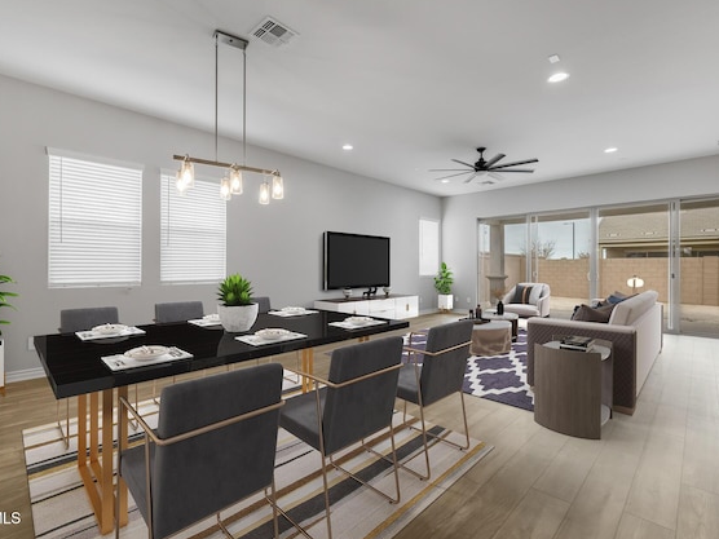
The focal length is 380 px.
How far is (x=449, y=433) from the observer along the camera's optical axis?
2695mm

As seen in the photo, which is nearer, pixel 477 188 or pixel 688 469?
pixel 688 469

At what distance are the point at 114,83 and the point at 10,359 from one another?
287 centimetres

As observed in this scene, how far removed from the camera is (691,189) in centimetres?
626

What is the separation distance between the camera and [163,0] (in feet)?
7.93

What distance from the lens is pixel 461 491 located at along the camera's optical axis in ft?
6.66

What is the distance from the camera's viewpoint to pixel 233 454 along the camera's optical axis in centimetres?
131

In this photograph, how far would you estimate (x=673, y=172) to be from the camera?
21.0 feet

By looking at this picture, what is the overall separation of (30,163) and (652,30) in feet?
17.9

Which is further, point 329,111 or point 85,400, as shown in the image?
point 329,111

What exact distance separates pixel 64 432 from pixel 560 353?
3537 millimetres

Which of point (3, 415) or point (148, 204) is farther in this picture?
point (148, 204)

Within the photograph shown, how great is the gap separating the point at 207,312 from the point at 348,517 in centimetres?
372

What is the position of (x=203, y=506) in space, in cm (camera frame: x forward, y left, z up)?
(125, 53, -80)

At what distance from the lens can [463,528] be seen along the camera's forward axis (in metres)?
1.75

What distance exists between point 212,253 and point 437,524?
4.16m

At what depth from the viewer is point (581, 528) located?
5.83 ft

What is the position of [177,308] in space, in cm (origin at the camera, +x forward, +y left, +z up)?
(315, 155, -33)

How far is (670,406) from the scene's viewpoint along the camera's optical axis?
3289 millimetres

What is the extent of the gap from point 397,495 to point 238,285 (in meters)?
1.48

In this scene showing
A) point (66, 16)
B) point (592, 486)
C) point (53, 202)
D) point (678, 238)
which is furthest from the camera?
point (678, 238)

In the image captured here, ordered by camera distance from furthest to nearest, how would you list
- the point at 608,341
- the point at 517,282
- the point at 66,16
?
1. the point at 517,282
2. the point at 608,341
3. the point at 66,16

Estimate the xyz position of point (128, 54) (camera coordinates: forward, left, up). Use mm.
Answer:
(3045, 1925, 1786)
